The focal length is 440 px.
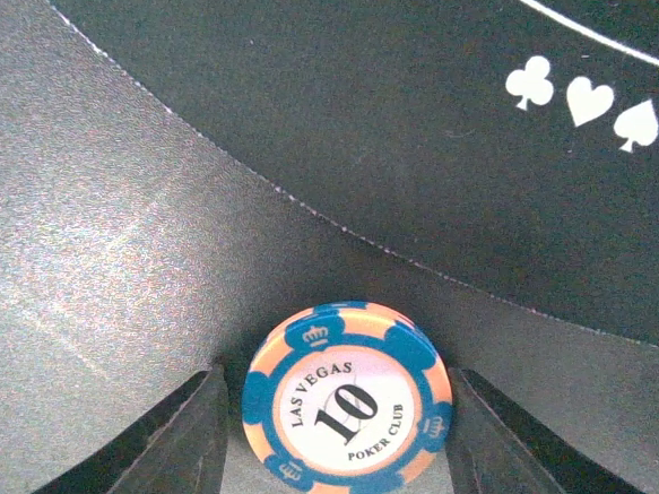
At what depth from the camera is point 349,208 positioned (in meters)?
0.086

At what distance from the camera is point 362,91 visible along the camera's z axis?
0.265ft

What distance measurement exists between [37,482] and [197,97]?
0.321 feet

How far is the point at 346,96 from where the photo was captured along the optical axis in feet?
0.266

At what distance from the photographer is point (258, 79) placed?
0.080 metres

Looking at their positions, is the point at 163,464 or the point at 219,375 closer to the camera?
the point at 163,464

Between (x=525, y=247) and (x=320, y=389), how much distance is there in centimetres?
4.8

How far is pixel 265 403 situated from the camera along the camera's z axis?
8.2cm

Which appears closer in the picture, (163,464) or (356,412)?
(163,464)

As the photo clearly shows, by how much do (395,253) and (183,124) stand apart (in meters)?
0.048

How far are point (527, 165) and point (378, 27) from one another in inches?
1.49

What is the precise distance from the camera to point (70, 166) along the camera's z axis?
8.7 cm

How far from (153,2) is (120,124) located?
0.023 metres

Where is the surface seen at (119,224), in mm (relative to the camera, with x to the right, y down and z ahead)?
(-43, -5, 89)

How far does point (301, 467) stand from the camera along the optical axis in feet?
0.278

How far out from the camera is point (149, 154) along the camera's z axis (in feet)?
0.281

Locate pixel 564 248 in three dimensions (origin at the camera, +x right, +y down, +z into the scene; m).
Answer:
(0.046, 0.000, 0.088)

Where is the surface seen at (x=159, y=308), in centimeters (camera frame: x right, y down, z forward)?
(-3.6, 1.3, 9.4)

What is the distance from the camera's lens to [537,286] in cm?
9.0

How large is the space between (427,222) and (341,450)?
4.7cm
